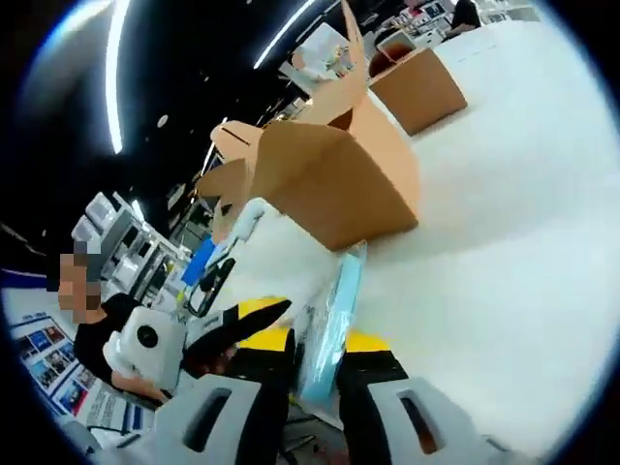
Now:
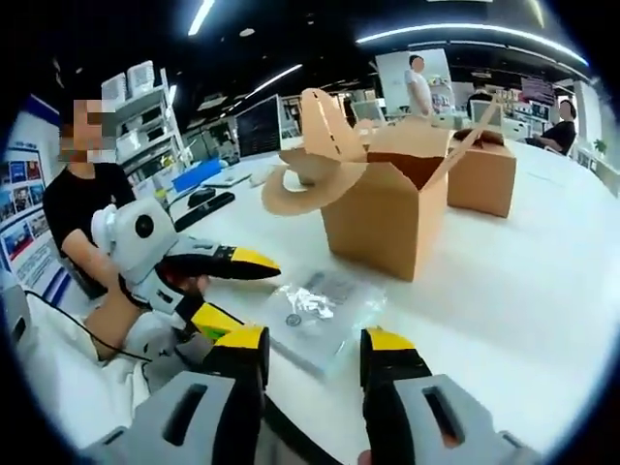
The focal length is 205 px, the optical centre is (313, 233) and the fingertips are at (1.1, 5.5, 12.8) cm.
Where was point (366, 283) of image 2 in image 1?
[376, 256]
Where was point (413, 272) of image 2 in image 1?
[412, 216]
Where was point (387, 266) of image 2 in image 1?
[385, 228]
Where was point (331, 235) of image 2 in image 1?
[320, 236]
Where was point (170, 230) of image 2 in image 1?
[173, 325]
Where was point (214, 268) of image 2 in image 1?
[233, 334]
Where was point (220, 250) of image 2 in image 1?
[226, 315]
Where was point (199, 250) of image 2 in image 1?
[209, 327]
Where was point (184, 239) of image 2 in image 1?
[192, 325]
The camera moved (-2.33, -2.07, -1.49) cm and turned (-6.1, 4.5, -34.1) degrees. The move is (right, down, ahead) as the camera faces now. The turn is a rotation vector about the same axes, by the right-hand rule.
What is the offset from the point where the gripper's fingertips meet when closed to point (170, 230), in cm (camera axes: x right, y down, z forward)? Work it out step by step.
Same point in image 1: (173, 325)
Lens distortion: too large to triangulate
Depth by eye ~ 17.4 cm
Right of the camera ~ -14.9 cm
Down from the camera ~ -0.4 cm
From the fingertips = (right, down, depth) - fingertips = (-14.9, -0.4, 17.4) - (1.1, 5.5, 12.8) = (-16.0, -5.9, 4.6) cm
Between the fingers? no
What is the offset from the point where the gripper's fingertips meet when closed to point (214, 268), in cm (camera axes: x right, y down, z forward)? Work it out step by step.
Same point in image 1: (233, 334)
Lens distortion: too large to triangulate
Depth by eye ~ 18.4 cm
Right of the camera ~ -9.8 cm
Down from the camera ~ 3.5 cm
From the fingertips = (right, down, depth) - fingertips = (-9.8, 3.5, 18.4) - (1.1, 5.5, 12.8) = (-10.9, -2.0, 5.6) cm
Between the fingers? no
